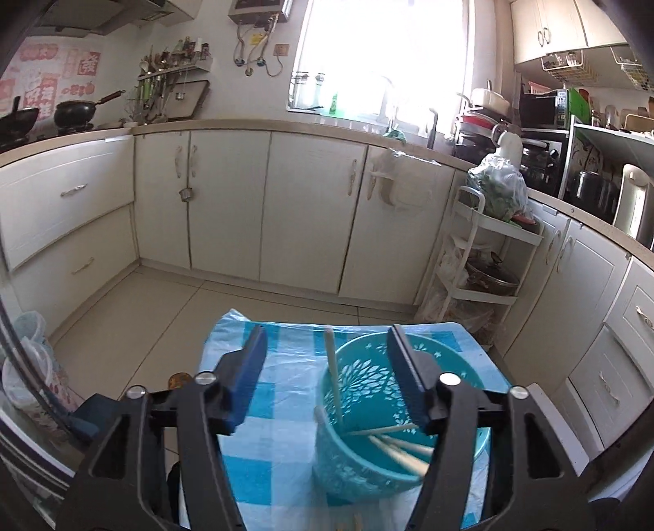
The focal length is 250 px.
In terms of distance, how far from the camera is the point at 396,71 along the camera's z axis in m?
1.17

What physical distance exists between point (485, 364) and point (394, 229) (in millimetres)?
700

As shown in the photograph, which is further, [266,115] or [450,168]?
[266,115]

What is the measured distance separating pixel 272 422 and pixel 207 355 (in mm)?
134

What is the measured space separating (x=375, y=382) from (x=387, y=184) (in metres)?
0.78

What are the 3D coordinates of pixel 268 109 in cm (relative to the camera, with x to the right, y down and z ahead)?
(-33.1, -91.5, 124.8)

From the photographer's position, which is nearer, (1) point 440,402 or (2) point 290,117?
(1) point 440,402

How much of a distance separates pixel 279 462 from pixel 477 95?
1.66m

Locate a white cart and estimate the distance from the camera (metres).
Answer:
(482, 261), 0.905 metres

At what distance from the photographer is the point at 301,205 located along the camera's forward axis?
969 mm

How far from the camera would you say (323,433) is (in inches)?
4.92

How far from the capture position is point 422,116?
127.1 centimetres

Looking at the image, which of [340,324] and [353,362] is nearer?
[353,362]

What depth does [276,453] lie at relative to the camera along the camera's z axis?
21.5 cm

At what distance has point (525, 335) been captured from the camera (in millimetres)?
749

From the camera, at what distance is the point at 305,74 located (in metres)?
1.18

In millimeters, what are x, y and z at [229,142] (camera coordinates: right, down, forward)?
(-379, -488, 861)

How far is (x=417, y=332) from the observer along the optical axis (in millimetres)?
430
